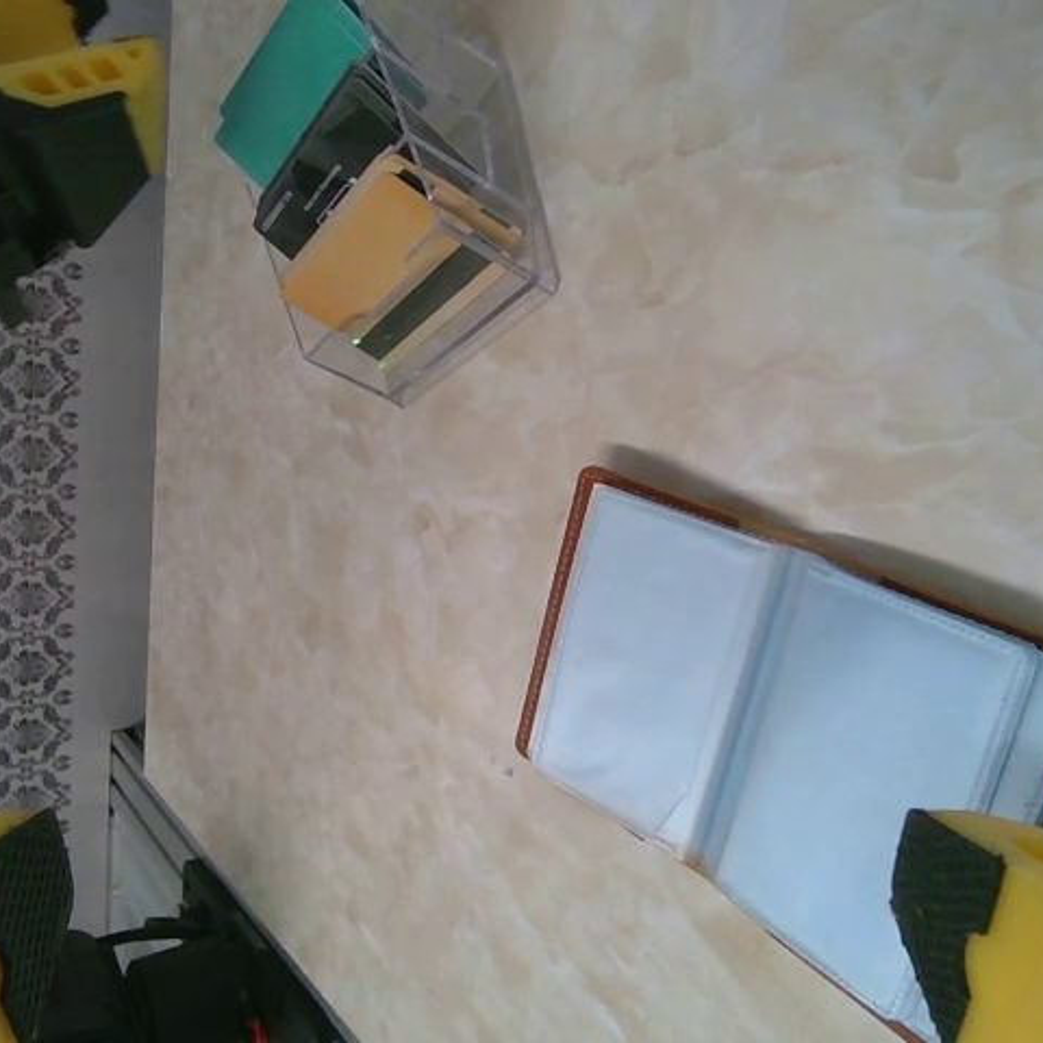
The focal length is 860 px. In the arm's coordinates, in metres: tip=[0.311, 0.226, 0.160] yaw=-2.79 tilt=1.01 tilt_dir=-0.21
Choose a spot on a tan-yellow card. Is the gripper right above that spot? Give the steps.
Tan-yellow card: pixel (366, 250)
Spot straight below the gripper: (1013, 706)
Offset right in the picture ≈ -0.195 m
Offset up in the picture ≈ 0.141 m
Picture right, in the arm's axes = (cos(yaw), sin(yaw)) = (cos(-2.79), sin(-2.79)) = (-0.939, -0.344)
Picture up, in the arm's axes = (-sin(yaw), cos(yaw)) = (0.344, -0.939)
Move = offset right · picture right + offset up · picture up = -0.195 · (-0.939, -0.344) + 0.141 · (0.344, -0.939) = (0.232, -0.065) m
New position = tip + move = (0.311, 0.226) + (0.232, -0.065) = (0.543, 0.161) m
Length of the move = √(0.232² + (-0.065)²) = 0.241 m
Lined up (within 0.02 m)? 0.241 ≥ 0.02, so no
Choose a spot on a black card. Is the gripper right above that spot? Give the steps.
Black card: pixel (327, 164)
Spot straight below the gripper: (1013, 706)
Offset right in the picture ≈ -0.202 m
Offset up in the picture ≈ 0.172 m
Picture right, in the arm's axes = (cos(yaw), sin(yaw)) = (cos(-2.79), sin(-2.79)) = (-0.939, -0.344)
Picture up, in the arm's axes = (-sin(yaw), cos(yaw)) = (0.344, -0.939)
Move = offset right · picture right + offset up · picture up = -0.202 · (-0.939, -0.344) + 0.172 · (0.344, -0.939) = (0.249, -0.092) m
New position = tip + move = (0.311, 0.226) + (0.249, -0.092) = (0.560, 0.134) m
Length of the move = √(0.249² + (-0.092)²) = 0.265 m
Lined up (within 0.02 m)? 0.265 ≥ 0.02, so no
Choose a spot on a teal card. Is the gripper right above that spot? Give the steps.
Teal card: pixel (294, 88)
Spot straight below the gripper: (1013, 706)
Offset right in the picture ≈ -0.213 m
Offset up in the picture ≈ 0.203 m
Picture right, in the arm's axes = (cos(yaw), sin(yaw)) = (cos(-2.79), sin(-2.79)) = (-0.939, -0.344)
Picture up, in the arm's axes = (-sin(yaw), cos(yaw)) = (0.344, -0.939)
Move = offset right · picture right + offset up · picture up = -0.213 · (-0.939, -0.344) + 0.203 · (0.344, -0.939) = (0.270, -0.117) m
New position = tip + move = (0.311, 0.226) + (0.270, -0.117) = (0.581, 0.109) m
Length of the move = √(0.270² + (-0.117)²) = 0.294 m
Lined up (within 0.02 m)? 0.294 ≥ 0.02, so no
